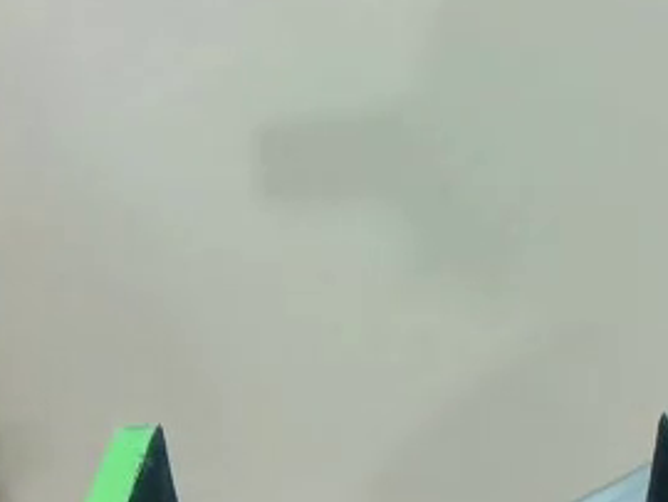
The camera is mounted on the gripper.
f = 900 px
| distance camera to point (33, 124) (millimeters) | 326 |
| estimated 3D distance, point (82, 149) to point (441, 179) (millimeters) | 136 |
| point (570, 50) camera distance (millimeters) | 324 |
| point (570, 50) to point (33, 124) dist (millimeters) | 204 |
